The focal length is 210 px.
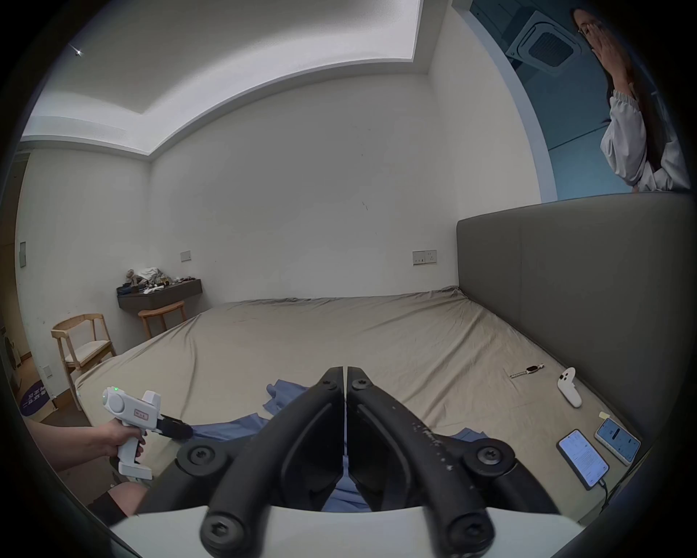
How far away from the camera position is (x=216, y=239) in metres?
1.57

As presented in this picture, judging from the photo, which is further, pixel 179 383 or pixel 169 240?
pixel 169 240

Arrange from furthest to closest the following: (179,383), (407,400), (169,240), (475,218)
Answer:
(169,240) > (475,218) > (179,383) > (407,400)

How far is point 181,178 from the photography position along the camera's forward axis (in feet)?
4.99

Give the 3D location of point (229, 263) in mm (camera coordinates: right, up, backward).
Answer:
(-1030, 135, -1598)

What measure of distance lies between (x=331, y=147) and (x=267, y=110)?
2.519 ft

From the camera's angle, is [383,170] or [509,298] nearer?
[509,298]

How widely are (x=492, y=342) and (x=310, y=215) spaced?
1349 mm

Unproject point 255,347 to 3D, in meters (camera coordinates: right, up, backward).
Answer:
(-0.414, -0.300, -0.822)

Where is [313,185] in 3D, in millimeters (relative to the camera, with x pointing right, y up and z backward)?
(-260, 685, -1396)

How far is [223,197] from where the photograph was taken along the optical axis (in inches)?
58.93

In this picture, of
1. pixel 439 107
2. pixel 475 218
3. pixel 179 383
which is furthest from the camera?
pixel 439 107

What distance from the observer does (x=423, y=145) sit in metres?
1.24

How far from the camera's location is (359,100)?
1.22m

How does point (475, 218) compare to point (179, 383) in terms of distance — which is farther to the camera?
point (475, 218)

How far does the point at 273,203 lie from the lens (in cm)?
145.6

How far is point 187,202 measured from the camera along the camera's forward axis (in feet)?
5.10

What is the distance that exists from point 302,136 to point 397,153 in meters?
0.74

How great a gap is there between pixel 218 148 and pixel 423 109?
181.8 centimetres

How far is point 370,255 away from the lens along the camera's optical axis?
1441 mm

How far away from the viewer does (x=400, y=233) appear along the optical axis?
1.39m

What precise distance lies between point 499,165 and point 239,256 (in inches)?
74.05

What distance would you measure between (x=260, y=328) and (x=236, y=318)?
1.074ft
